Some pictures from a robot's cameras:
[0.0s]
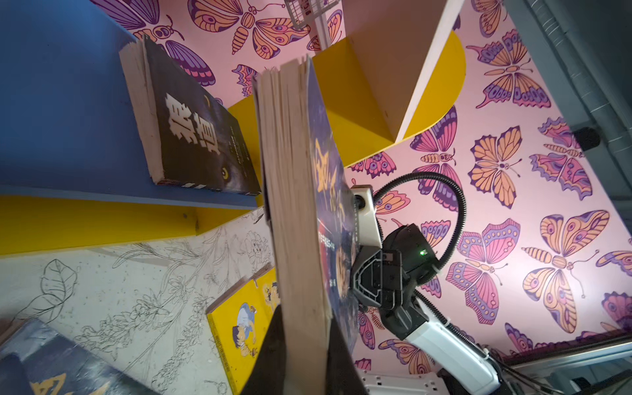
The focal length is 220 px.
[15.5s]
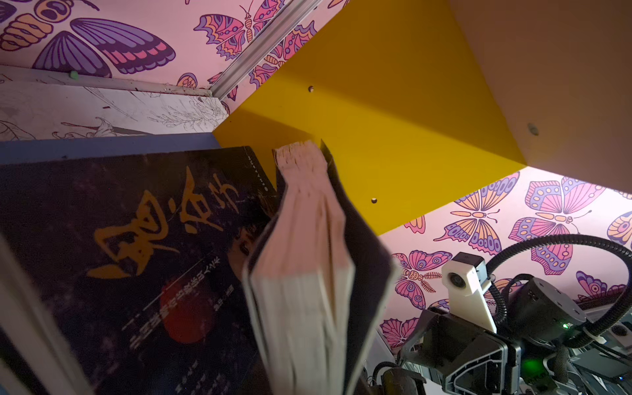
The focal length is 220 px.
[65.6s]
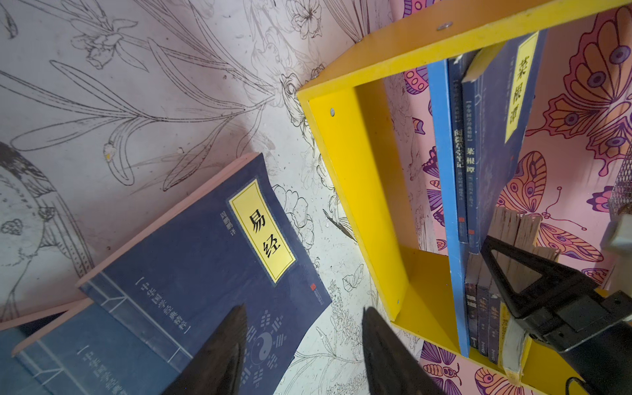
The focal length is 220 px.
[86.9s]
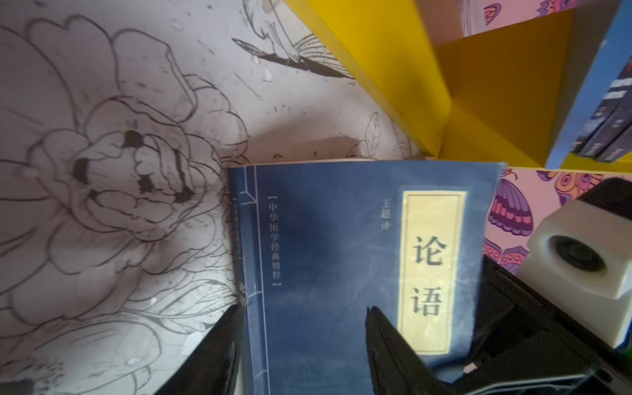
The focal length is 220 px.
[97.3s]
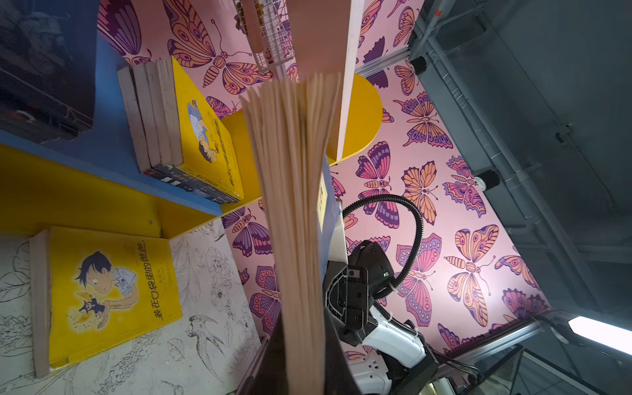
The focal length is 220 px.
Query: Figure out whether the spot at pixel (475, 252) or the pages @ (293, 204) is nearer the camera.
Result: the pages @ (293, 204)
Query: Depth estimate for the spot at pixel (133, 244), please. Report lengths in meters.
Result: 0.370 meters
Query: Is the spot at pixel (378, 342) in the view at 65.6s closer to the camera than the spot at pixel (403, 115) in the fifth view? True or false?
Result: true
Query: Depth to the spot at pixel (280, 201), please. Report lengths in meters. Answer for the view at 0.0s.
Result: 0.079 meters
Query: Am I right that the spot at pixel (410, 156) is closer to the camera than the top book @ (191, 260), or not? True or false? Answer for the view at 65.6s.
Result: false
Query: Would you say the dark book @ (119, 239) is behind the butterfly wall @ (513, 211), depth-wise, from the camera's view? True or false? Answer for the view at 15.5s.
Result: false
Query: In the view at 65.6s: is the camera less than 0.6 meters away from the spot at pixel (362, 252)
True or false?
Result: true
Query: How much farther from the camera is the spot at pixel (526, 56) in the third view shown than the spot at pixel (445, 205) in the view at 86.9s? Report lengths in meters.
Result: 0.100 meters
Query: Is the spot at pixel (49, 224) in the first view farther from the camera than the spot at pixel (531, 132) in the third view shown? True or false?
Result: false
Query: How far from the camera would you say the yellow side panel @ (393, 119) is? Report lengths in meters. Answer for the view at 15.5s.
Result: 0.215 meters
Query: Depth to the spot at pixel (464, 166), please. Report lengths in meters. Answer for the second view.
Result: 0.207 meters
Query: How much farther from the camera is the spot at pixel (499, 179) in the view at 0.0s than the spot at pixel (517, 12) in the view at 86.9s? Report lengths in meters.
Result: 0.133 meters
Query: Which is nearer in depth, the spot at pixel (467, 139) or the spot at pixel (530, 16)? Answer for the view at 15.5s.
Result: the spot at pixel (530, 16)
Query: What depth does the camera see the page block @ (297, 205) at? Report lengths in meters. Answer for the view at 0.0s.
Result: 0.078 meters
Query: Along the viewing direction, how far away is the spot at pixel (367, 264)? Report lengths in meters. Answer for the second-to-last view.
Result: 0.110 meters
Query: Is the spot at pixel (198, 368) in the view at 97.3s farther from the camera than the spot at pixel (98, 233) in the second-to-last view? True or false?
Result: true
